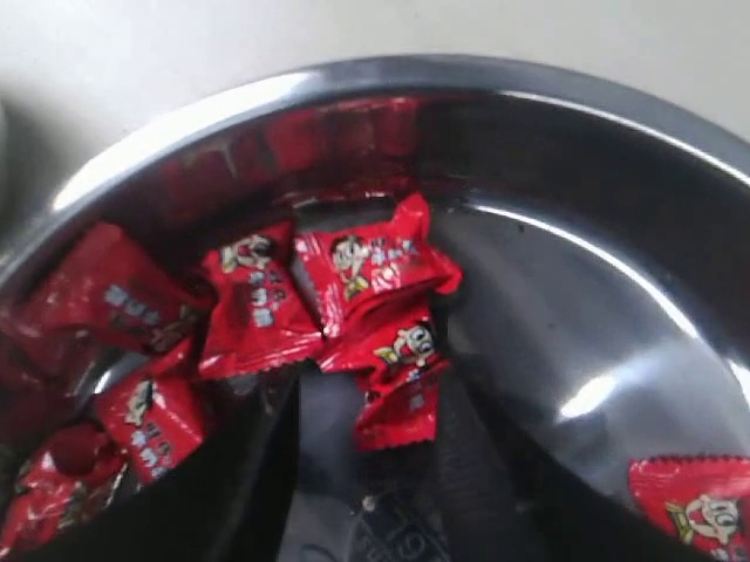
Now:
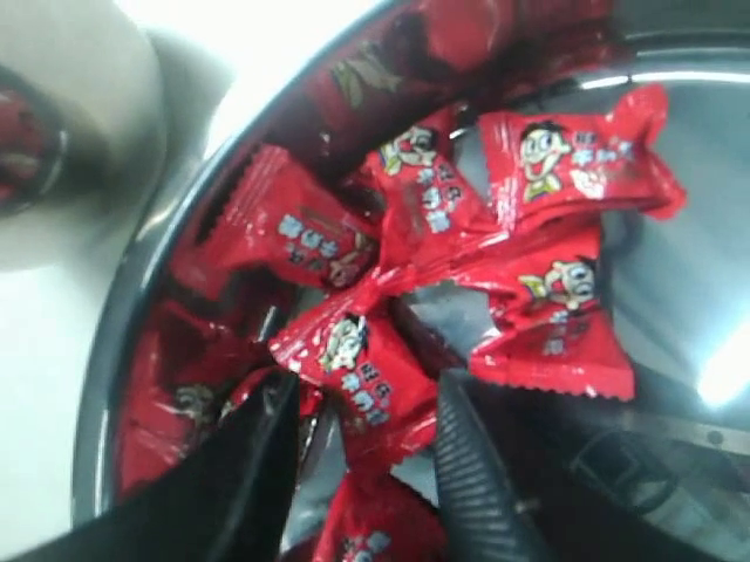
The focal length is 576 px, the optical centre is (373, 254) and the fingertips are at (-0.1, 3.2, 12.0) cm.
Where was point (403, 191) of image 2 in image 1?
[235, 288]
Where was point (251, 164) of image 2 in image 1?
[83, 238]
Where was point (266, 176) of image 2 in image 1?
[97, 249]
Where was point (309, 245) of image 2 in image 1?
[133, 313]
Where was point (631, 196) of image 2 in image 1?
[420, 280]
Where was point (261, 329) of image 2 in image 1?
[77, 386]
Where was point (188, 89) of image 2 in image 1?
[35, 156]
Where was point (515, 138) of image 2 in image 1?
[326, 252]
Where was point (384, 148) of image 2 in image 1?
[224, 249]
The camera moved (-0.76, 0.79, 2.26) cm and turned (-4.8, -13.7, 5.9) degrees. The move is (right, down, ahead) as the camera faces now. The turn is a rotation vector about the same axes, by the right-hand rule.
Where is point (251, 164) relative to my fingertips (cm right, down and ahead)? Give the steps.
Same point in image 1: (83, 238)
Lens distortion: small
With the camera's turn undone = (83, 238) rotated by (4.8, 13.7, -5.9) degrees = (236, 214)
Disparity in y = 214 - 164 = 50 px
Pixels from centre = 214 - 254 = -40 px
Depth = (focal length * move down - pixels from centre * move ahead) / disparity = (576 * 0.79 - (-40) * 2.26) / 50 = (455.04 - (-90.4)) / 50 = 545.44 / 50 = 10.9 cm
Right of the camera = (x - centre x) * depth / focal length = (251 - 373) * 10.9 / 576 = -2.3 cm
Down from the camera = (y - centre y) * depth / focal length = (164 - 254) * 10.9 / 576 = -1.7 cm
Offset = (right, down, depth) - fingertips = (-2.3, -1.7, 10.9) - (-0.1, 3.2, 12.0) = (-2.2, -4.9, -1.1) cm
Between the fingers? no
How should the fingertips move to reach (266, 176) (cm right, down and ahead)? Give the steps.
Same point in image 1: (97, 249)
Lens distortion: small
With the camera's turn undone = (97, 249) rotated by (4.8, 13.7, -5.9) degrees = (249, 222)
Disparity in y = 222 - 176 = 46 px
Pixels from centre = 222 - 254 = -32 px
Depth = (focal length * move down - pixels from centre * move ahead) / disparity = (576 * 0.79 - (-32) * 2.26) / 46 = (455.04 - (-72.32)) / 46 = 527.36 / 46 = 11.5 cm
Right of the camera = (x - centre x) * depth / focal length = (266 - 373) * 11.5 / 576 = -2.1 cm
Down from the camera = (y - centre y) * depth / focal length = (176 - 254) * 11.5 / 576 = -1.6 cm
Offset = (right, down, depth) - fingertips = (-2.1, -1.6, 11.5) - (-0.1, 3.2, 12.0) = (-2.0, -4.8, -0.5) cm
Between the fingers? no
